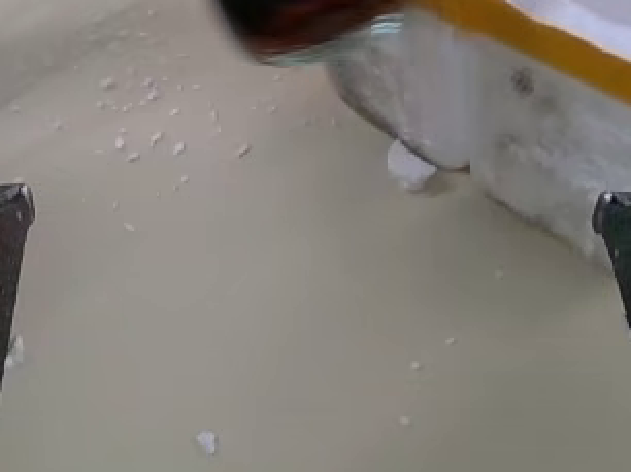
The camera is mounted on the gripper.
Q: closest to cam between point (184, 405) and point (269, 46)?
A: Point (269, 46)
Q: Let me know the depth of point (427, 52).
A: ~272 millimeters
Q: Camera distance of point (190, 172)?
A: ~354 millimeters
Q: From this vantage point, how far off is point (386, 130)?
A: ~338 millimeters
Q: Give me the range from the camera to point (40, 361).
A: ~303 millimeters
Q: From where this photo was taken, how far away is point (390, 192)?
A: ~335 millimeters
